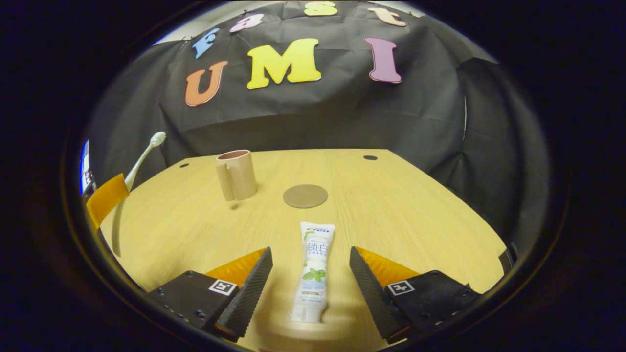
Give me the depth of the spot at (420, 159).
a) 59.1 centimetres
b) 119.2 centimetres
-> a
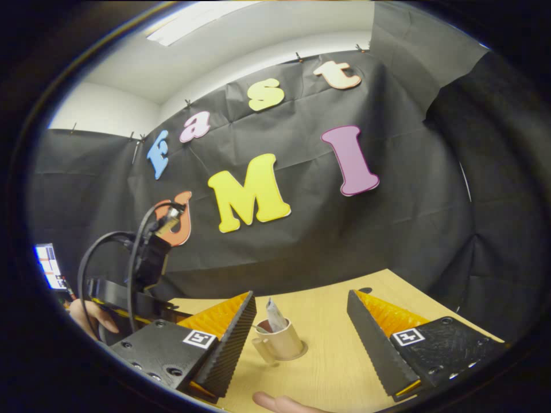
Give me the depth of the spot at (269, 190).
a) 74.8 centimetres
b) 35.8 centimetres
-> a
